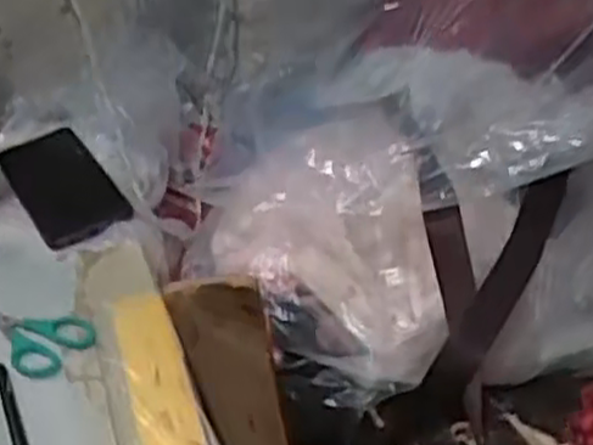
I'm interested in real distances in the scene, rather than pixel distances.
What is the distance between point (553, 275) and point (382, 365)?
165 mm

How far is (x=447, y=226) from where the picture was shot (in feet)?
2.386

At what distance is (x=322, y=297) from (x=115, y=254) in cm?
18.5

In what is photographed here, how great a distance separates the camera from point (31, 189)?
879 mm

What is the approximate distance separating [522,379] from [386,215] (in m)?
0.187

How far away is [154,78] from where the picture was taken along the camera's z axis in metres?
0.846

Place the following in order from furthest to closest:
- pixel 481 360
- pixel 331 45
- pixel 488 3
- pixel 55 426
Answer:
pixel 331 45 → pixel 488 3 → pixel 481 360 → pixel 55 426

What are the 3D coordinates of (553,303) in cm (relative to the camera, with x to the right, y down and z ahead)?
(21.8, 6.9, 74.6)

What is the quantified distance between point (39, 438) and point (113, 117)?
380 millimetres

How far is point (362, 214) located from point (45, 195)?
12.75 inches

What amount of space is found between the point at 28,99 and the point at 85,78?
89 millimetres

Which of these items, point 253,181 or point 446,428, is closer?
point 446,428

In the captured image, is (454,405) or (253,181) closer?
(454,405)

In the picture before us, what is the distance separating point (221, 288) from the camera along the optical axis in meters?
0.689

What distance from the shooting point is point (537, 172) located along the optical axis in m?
0.734

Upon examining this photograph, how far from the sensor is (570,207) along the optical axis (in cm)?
77.9

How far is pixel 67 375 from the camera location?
1.994 feet

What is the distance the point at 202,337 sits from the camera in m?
0.722

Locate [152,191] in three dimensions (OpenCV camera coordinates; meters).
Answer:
(-0.137, -0.030, 0.842)

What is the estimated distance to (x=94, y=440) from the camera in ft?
1.810

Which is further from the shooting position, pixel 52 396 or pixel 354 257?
pixel 354 257

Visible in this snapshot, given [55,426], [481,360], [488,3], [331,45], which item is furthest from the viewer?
[331,45]

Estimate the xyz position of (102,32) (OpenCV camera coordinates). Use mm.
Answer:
(-187, -184, 852)
